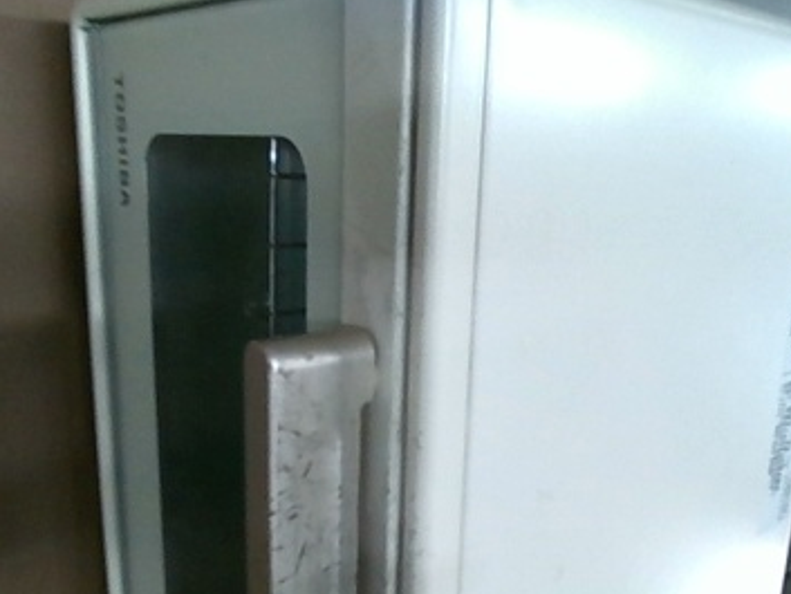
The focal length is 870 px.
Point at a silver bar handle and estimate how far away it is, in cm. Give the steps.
Position in the image: (305, 382)
Endpoints: (247, 535), (357, 535)
Size in the image = 357 - 247 = 110 px
Actual size: about 2.5 cm
Depth = focal length * actual size / size in the image = 870 * 2.5 / 110 = 19.8 cm
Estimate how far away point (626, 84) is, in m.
0.204
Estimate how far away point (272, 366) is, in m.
0.175
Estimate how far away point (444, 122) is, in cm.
17.0
